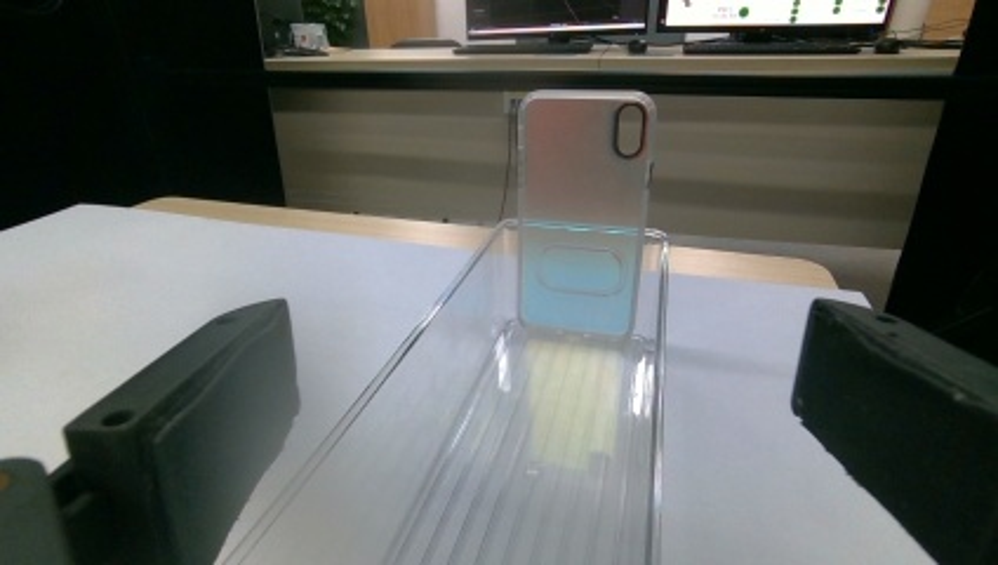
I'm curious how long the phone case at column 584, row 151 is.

around 14.3 centimeters

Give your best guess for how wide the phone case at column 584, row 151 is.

around 7.3 centimeters

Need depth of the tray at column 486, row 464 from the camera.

around 23.9 centimeters

